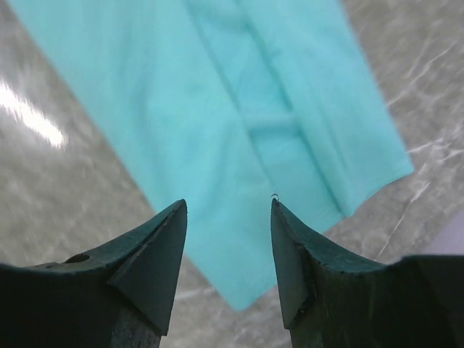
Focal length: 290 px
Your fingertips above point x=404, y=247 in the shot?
yes
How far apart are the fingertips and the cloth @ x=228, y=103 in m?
0.141 metres
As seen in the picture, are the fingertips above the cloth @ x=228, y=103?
no
